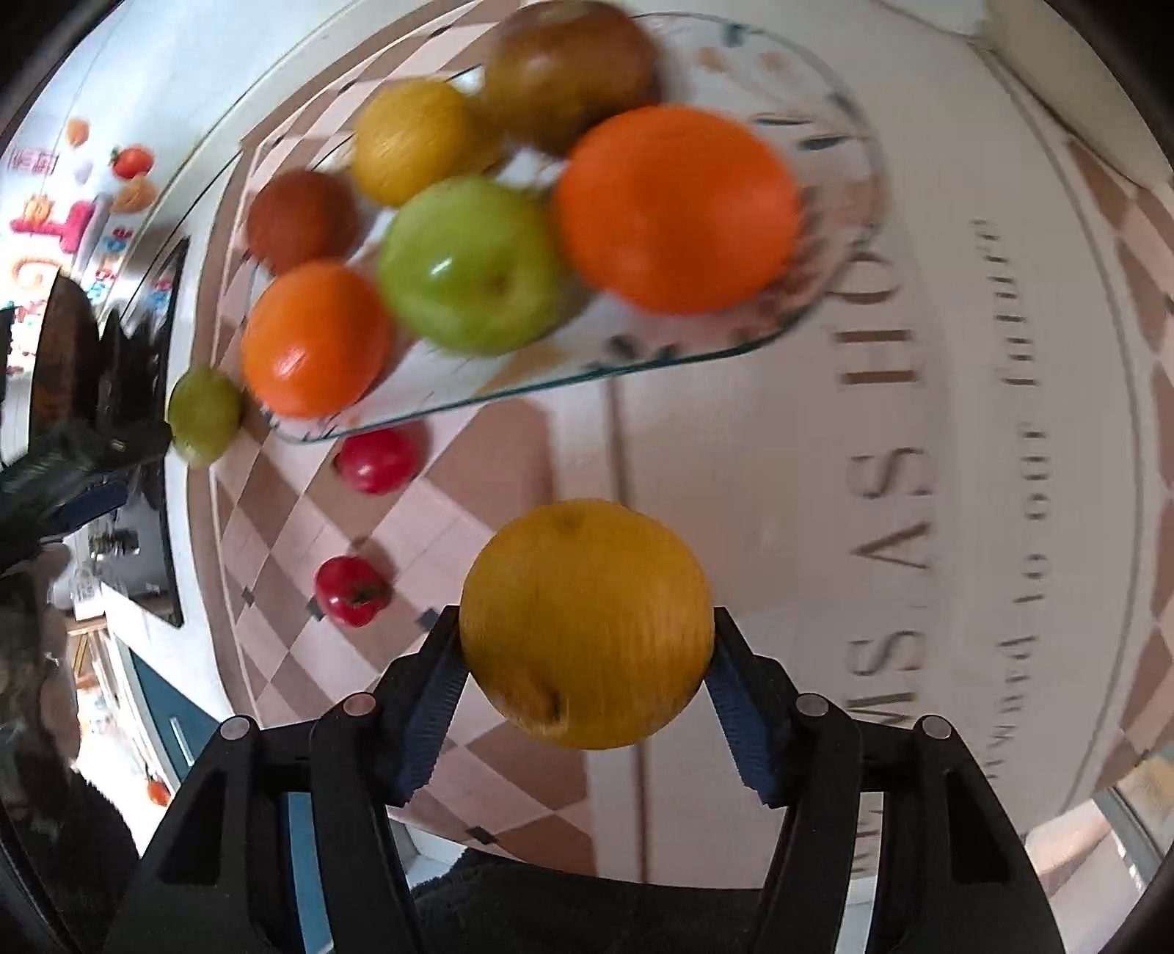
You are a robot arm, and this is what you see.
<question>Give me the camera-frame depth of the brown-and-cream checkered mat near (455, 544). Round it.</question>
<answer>7 inches</answer>
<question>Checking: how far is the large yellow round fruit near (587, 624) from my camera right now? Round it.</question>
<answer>3 inches</answer>
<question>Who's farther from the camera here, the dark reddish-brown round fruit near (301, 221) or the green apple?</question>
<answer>the dark reddish-brown round fruit</answer>
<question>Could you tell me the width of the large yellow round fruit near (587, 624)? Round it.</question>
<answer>2 inches</answer>
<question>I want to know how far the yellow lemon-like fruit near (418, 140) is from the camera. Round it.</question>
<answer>4 inches</answer>
